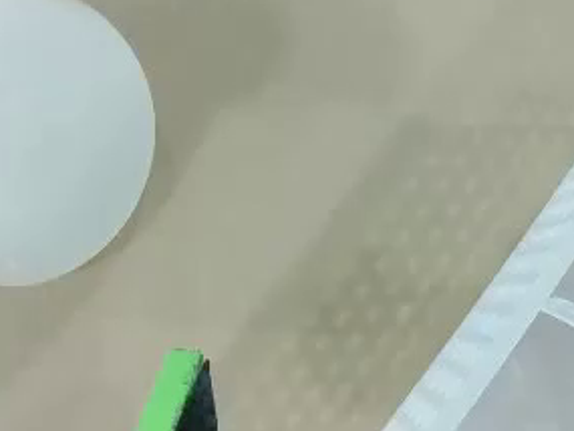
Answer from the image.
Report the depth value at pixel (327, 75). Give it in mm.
268 millimetres from the camera.
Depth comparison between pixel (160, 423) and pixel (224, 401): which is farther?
Pixel (224, 401) is the farther one.
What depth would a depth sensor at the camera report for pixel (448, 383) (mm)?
About 213 millimetres.
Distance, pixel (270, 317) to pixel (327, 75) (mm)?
approx 91 millimetres
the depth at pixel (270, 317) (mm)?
I'd say 263 millimetres.
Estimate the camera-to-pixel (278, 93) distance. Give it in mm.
It's 267 millimetres away.
